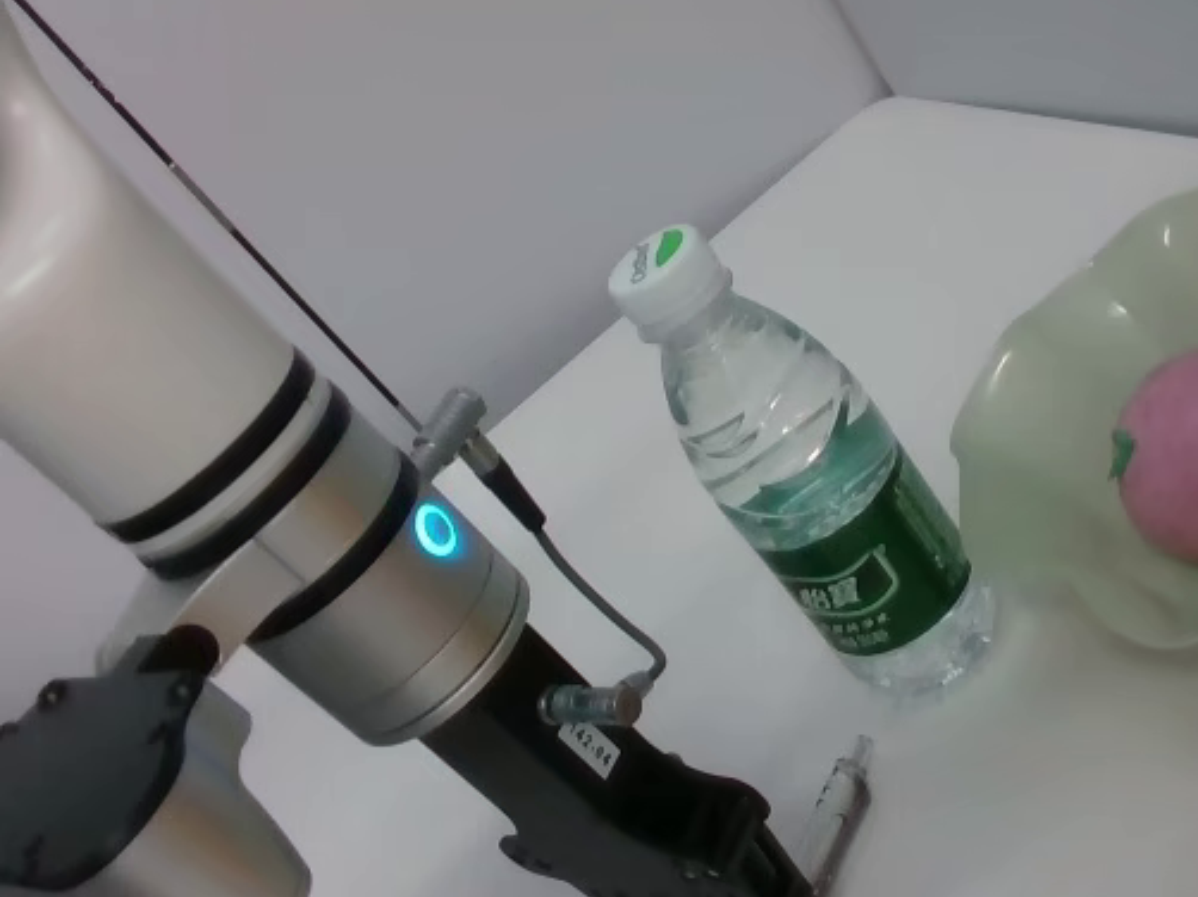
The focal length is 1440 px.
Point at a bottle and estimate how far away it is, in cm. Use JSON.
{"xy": [812, 504], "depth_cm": 44.2}
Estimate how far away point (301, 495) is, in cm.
31.0
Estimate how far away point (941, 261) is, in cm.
70.5
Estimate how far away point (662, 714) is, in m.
0.57
